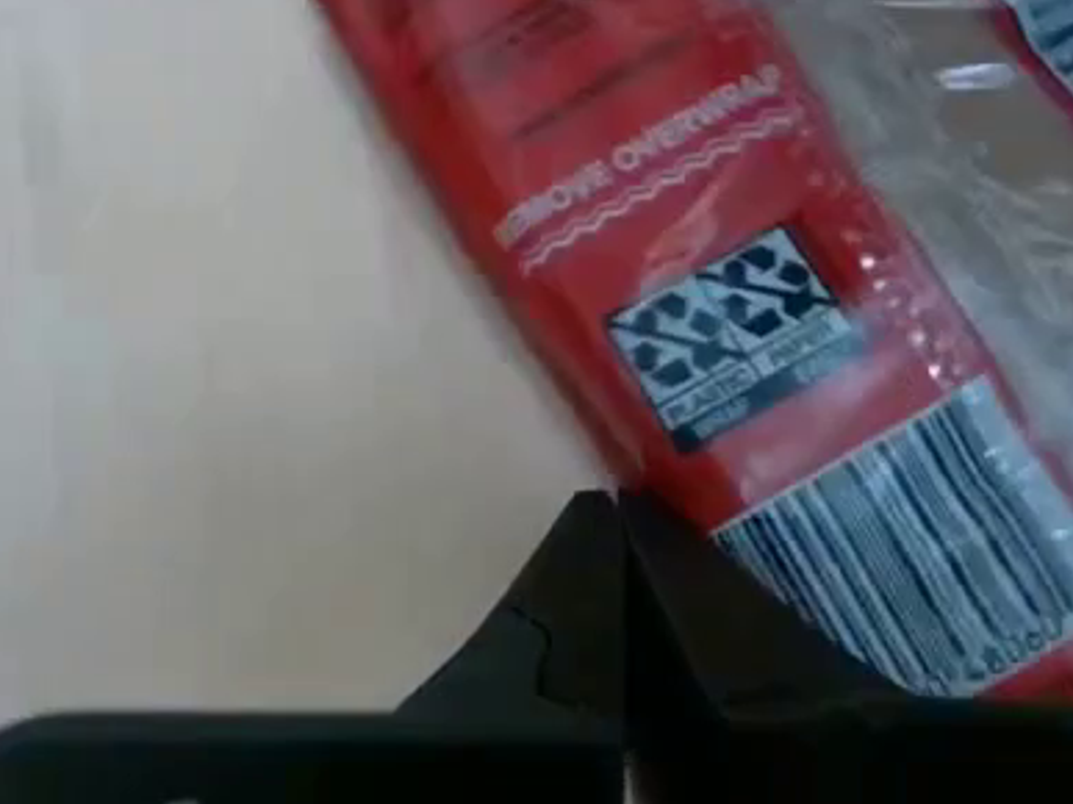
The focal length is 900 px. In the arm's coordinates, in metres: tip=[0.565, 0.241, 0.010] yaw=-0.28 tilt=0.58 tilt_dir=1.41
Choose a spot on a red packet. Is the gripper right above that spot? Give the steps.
Red packet: at (733, 375)
Where the gripper would land: (604, 532)
Gap right in the picture ≈ 0.016 m
Gap up in the picture ≈ 0.018 m
Picture right, in the arm's axes = (cos(yaw), sin(yaw)) = (cos(-0.28), sin(-0.28)) = (0.961, -0.276)
Picture up, in the arm's axes = (-sin(yaw), cos(yaw)) = (0.276, 0.961)
Move = gap right × picture right + gap up × picture up = 0.016 × (0.961, -0.276) + 0.018 × (0.276, 0.961) = (0.020, 0.013) m
New position = tip + move = (0.565, 0.241) + (0.020, 0.013) = (0.585, 0.254) m
Length of the move = √(0.020² + 0.013²) = 0.024 m
Lined up (within 0.02 m)? 0.024 ≥ 0.02, so no
